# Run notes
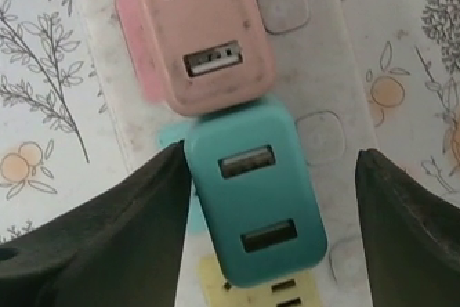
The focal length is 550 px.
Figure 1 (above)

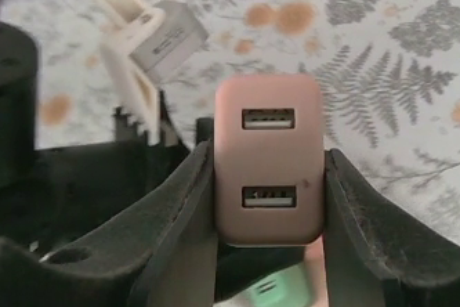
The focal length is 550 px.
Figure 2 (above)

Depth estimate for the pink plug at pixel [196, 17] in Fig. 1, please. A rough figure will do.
12 centimetres
